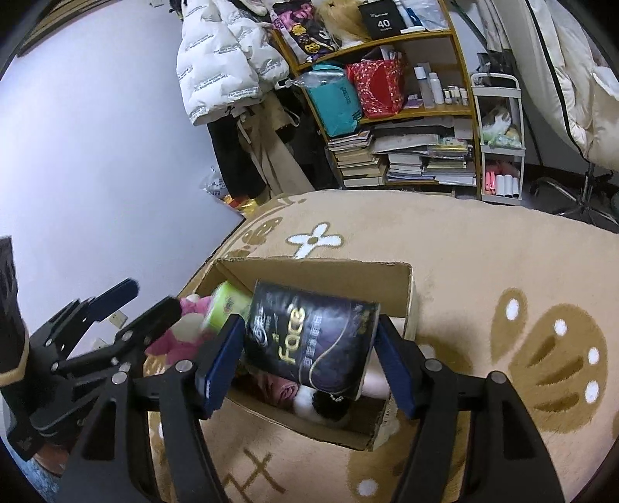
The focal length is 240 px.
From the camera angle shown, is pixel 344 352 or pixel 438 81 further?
pixel 438 81

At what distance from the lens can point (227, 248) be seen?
1.910 feet

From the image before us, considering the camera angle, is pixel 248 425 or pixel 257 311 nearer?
pixel 257 311

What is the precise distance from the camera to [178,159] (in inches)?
41.12

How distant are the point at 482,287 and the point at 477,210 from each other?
16.1 centimetres

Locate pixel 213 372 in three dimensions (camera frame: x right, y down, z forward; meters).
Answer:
(-0.033, 0.040, 0.072)

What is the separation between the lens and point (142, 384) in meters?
0.063

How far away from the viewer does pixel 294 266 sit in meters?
0.242

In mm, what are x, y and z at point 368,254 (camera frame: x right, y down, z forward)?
(91, -4, 359)

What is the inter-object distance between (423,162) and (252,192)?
82.7 centimetres

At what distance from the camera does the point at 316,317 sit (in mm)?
105

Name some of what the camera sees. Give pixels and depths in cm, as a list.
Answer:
- black tissue pack (309, 341): 10.3 cm

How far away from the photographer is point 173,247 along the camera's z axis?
113.8 centimetres

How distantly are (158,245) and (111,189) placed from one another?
40.0 centimetres

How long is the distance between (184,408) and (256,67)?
3.344ft

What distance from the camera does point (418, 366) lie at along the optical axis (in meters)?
0.072

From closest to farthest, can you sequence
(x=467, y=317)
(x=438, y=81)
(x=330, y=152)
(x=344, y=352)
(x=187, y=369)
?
(x=187, y=369)
(x=344, y=352)
(x=467, y=317)
(x=438, y=81)
(x=330, y=152)

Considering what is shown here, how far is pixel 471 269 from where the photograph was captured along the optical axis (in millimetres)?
263
